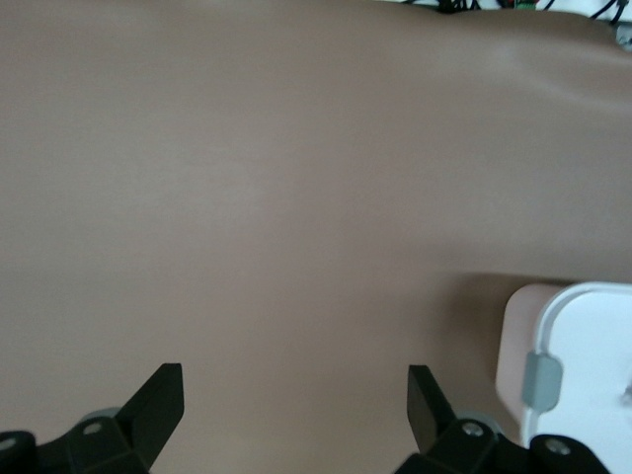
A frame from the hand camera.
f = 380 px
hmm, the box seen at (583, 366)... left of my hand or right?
It's right for the box seen at (583, 366).
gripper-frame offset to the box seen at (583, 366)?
It's 31.1 cm to the right, 10.4 cm down and 26.0 cm forward in the gripper's frame.
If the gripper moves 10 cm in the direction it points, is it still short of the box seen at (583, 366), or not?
yes
